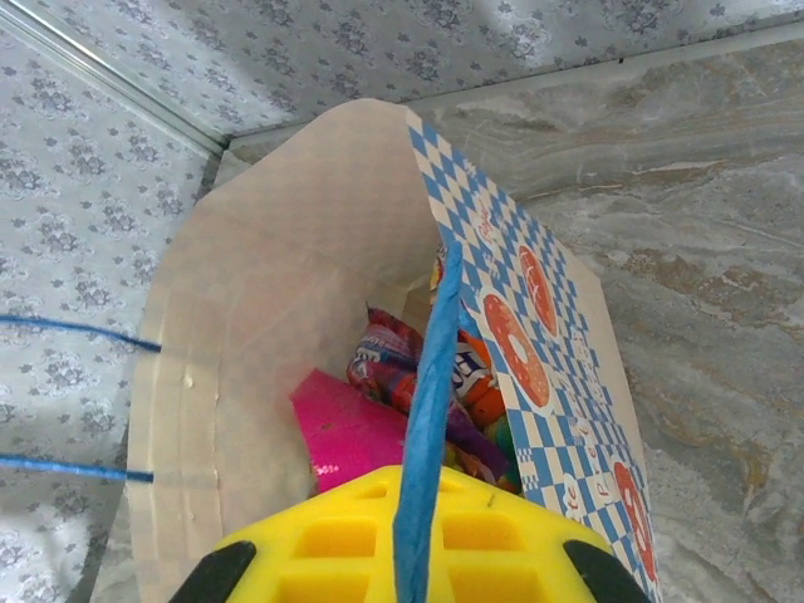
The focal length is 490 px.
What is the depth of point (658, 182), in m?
0.425
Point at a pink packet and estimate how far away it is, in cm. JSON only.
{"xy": [353, 434], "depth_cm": 28.4}
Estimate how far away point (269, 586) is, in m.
0.056
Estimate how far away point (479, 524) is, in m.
0.071
